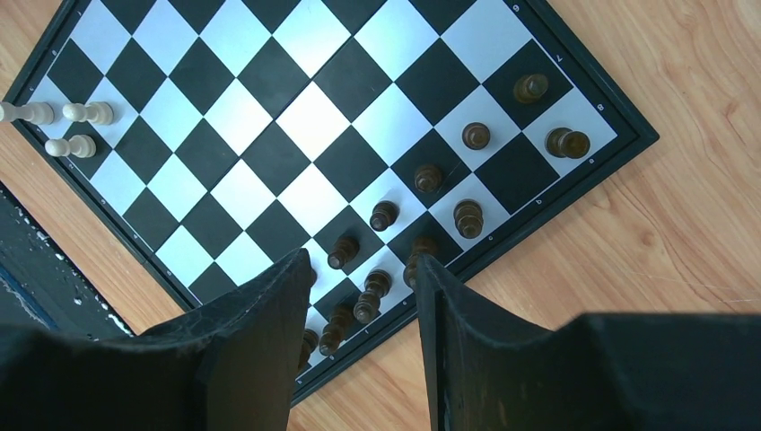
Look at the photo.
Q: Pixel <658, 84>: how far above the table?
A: 0.0 centimetres.
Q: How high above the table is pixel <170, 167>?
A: 2.1 centimetres.
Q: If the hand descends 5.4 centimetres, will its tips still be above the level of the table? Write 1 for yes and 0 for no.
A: 1.
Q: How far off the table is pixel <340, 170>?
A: 2.1 centimetres.
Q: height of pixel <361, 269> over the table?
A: 2.1 centimetres.
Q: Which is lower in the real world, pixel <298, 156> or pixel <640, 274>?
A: Pixel <640, 274>.
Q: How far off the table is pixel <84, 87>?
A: 2.0 centimetres.
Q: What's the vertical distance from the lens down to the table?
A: 25.7 centimetres.
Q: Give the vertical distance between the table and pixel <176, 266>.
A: 2.1 centimetres.
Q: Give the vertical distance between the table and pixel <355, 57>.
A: 2.1 centimetres.
